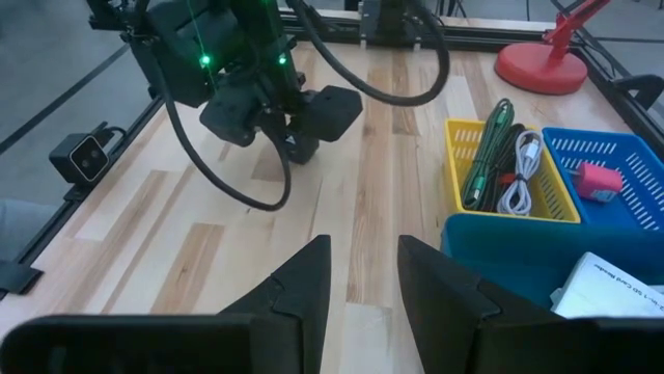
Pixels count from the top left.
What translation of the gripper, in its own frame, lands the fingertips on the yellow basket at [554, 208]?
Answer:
right: 0.214 m, down: 0.082 m and forward: 0.218 m
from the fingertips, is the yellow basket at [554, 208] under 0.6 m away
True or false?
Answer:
true
